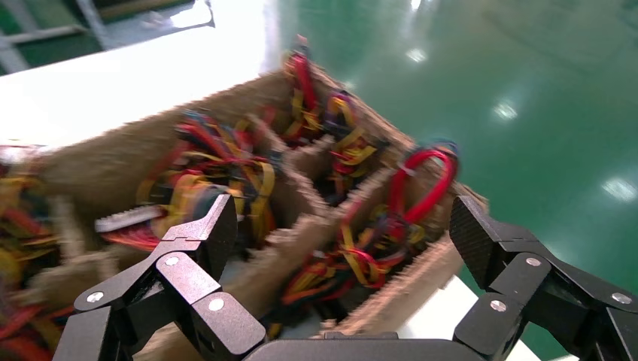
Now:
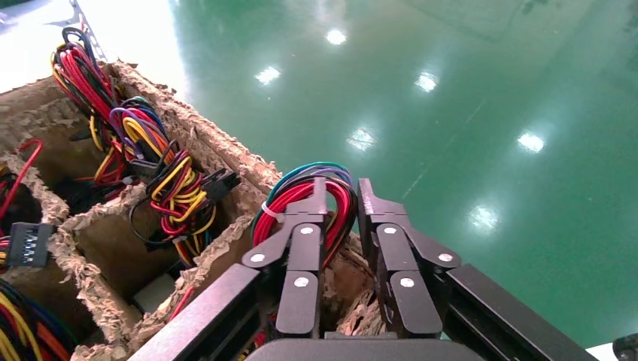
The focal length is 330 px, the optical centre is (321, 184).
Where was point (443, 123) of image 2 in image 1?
[519, 150]
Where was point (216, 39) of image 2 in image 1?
[310, 47]
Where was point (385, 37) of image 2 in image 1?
[470, 61]
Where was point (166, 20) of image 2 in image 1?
[269, 27]
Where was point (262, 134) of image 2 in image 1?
hidden
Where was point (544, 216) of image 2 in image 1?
[619, 259]
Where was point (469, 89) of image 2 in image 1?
[553, 120]
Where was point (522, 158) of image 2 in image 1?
[602, 197]
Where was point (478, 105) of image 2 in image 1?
[560, 137]
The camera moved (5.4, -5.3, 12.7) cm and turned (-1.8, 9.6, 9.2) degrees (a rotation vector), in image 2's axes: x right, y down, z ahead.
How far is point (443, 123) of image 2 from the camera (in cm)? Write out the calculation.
Match in image 1: (519, 150)
Lens distortion: small
Without the rotation = (519, 150) rotated by (1.8, -9.6, -9.2) degrees = (443, 118)
Shift in y = 118 − 123 = -5 px, too small to triangulate
Estimated depth ≈ 166.1 cm
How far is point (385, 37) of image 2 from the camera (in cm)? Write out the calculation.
Match in image 1: (470, 61)
Lens distortion: small
Without the rotation = (470, 61) rotated by (1.8, -9.6, -9.2) degrees = (388, 39)
Shift in x = 388 − 385 = 3 px, too small to triangulate
Estimated depth ≈ 209.4 cm
